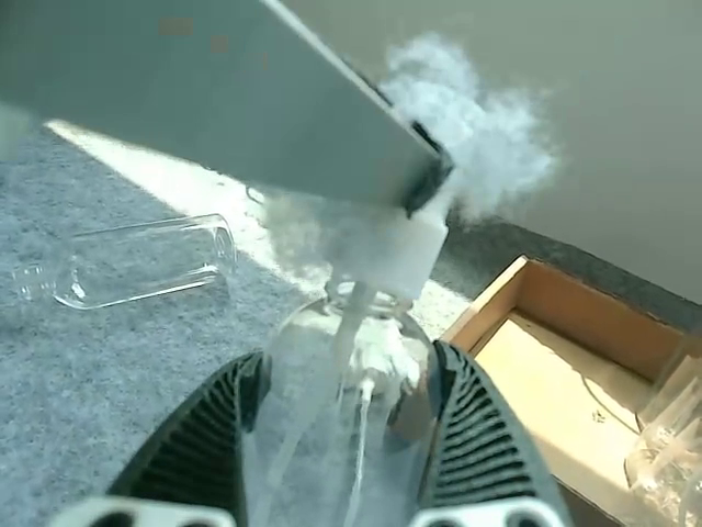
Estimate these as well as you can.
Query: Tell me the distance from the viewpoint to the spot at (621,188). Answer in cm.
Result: 40.0
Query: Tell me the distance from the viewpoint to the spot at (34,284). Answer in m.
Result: 0.286
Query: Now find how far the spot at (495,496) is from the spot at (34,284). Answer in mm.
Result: 297
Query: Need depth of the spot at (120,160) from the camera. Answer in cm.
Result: 42.7
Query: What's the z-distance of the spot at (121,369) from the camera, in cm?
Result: 24.8
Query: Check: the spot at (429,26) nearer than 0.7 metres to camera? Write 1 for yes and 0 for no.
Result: 1
